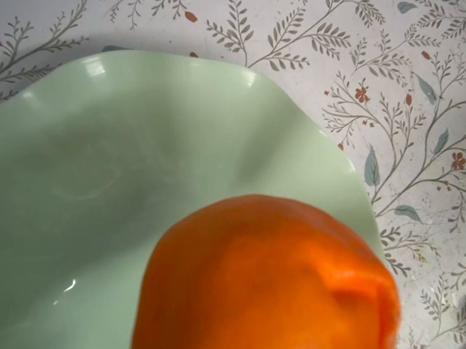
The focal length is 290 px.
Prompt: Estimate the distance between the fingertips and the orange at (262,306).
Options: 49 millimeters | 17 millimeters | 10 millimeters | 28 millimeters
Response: 49 millimeters

